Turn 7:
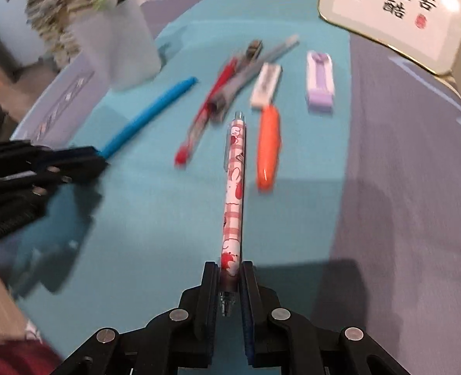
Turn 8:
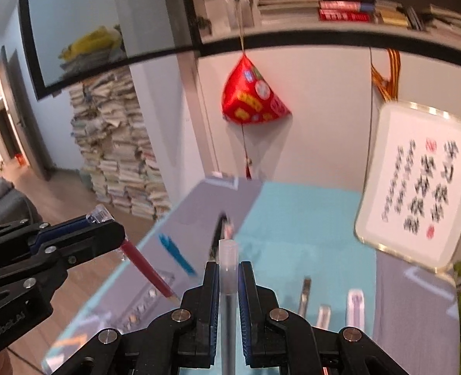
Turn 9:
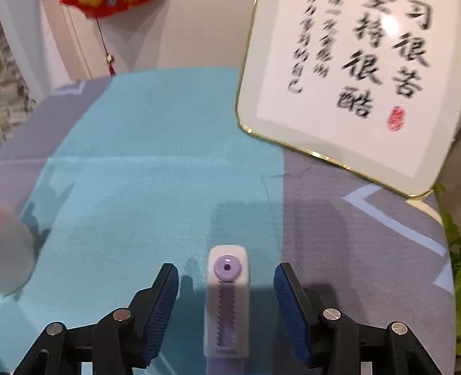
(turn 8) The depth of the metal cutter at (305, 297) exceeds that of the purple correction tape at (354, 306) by 0.041 m.
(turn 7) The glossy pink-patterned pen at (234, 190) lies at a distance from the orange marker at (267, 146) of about 0.037 m.
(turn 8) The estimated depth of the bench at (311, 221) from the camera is 0.427 m.
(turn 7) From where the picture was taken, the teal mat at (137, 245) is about 0.145 m away.
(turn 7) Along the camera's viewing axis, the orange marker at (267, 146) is 0.154 m out.
